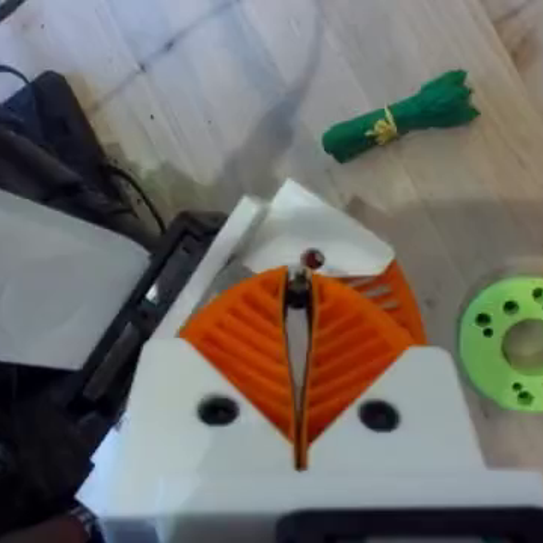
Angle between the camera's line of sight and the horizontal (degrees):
74
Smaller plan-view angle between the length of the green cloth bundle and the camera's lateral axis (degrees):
18
